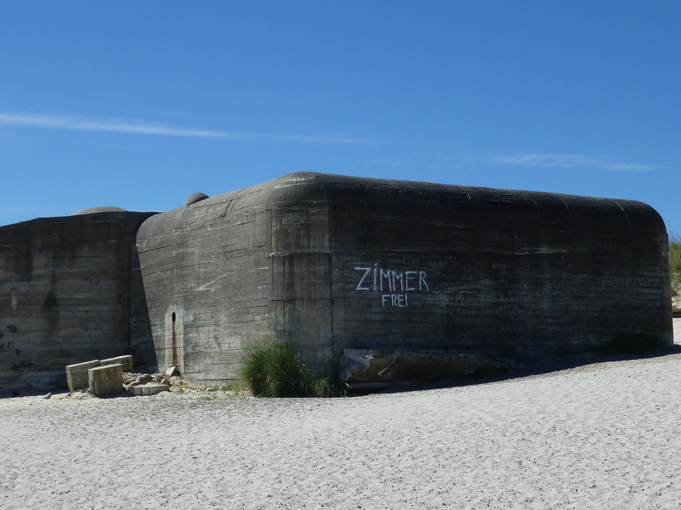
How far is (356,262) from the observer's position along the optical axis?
12188 millimetres

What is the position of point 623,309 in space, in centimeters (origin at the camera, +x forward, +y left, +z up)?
(1430, -441, -84)

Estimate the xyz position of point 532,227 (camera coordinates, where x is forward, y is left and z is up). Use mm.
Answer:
(13547, -2851, 409)

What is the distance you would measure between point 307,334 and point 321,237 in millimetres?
1285

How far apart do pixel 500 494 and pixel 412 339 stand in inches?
253

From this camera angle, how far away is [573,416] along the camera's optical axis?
8.33 m

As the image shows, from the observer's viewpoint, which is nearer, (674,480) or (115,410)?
(674,480)

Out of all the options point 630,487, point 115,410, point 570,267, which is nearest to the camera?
point 630,487

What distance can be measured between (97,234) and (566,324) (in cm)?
782

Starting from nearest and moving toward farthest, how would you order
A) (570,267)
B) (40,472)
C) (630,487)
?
1. (630,487)
2. (40,472)
3. (570,267)

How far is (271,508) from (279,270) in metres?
6.24

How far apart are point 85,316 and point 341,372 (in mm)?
5592

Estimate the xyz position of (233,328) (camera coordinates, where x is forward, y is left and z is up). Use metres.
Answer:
(12.67, 1.49, -1.03)

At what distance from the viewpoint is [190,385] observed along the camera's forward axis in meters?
13.4

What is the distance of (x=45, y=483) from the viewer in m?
6.81

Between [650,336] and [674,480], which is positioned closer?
[674,480]

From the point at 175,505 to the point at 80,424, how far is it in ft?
13.6

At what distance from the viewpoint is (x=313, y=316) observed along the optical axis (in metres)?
11.9

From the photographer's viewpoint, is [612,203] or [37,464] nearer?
[37,464]

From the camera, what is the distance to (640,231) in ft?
47.7

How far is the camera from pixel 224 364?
1285cm

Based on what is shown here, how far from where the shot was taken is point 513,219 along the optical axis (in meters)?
13.4

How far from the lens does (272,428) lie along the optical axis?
346 inches
